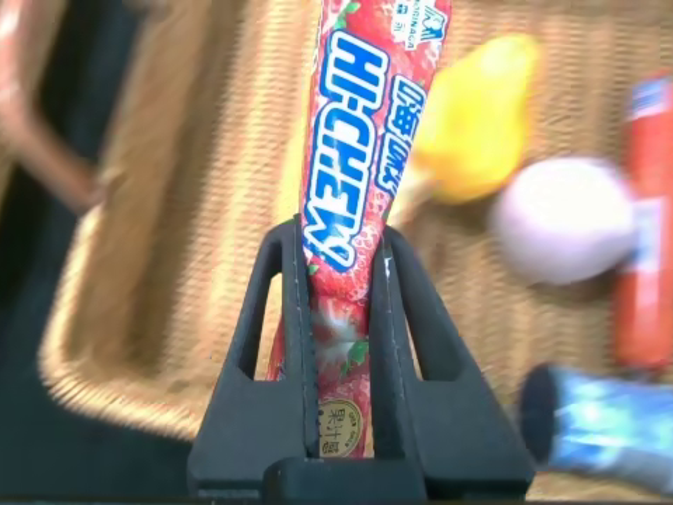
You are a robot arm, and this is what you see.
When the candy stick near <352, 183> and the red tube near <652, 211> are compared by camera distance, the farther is the red tube.
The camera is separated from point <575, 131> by 29.2cm.
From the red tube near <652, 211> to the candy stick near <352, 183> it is 21.8cm.
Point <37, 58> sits 27.8cm from the camera.
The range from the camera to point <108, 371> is 21.7cm.
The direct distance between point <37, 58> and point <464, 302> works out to 30.8cm.
